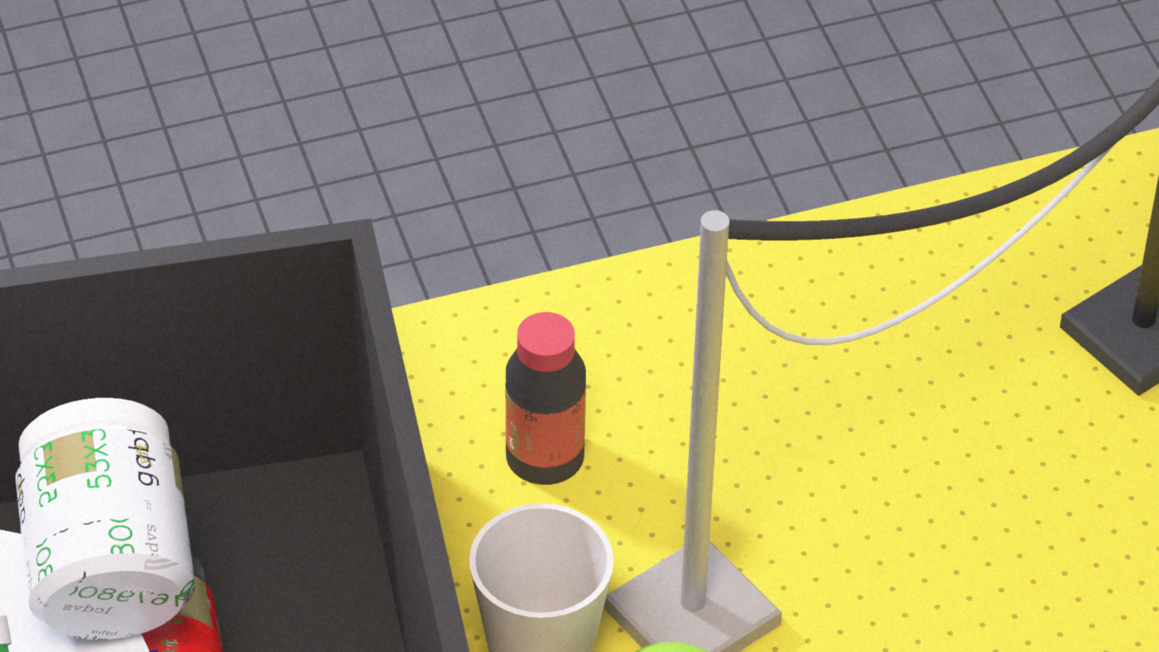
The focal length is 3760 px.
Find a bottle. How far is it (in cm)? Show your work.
Pixel: (545, 401)
Endpoints: (505, 398), (585, 398)
Size in pixels = 585 - 505 = 80 px
True size ~ 4.2 cm
Depth = focal length * true size / size in pixels = 3760 * 4.2 / 80 = 197.4 cm
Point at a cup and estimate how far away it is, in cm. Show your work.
Pixel: (541, 578)
Endpoints: (472, 577), (610, 577)
Size in pixels = 610 - 472 = 138 px
True size ~ 6.9 cm
Depth = focal length * true size / size in pixels = 3760 * 6.9 / 138 = 188.0 cm
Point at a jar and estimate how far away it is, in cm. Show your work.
Pixel: (103, 520)
Endpoints: (90, 399), (116, 638)
Size in pixels = sqrt((116 - 90)**2 + (638 - 399)**2) = 240 px
True size ~ 11.5 cm
Depth = focal length * true size / size in pixels = 3760 * 11.5 / 240 = 180.2 cm
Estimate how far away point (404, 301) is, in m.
3.17
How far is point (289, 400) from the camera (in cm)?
196.6
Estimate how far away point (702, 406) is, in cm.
180.3
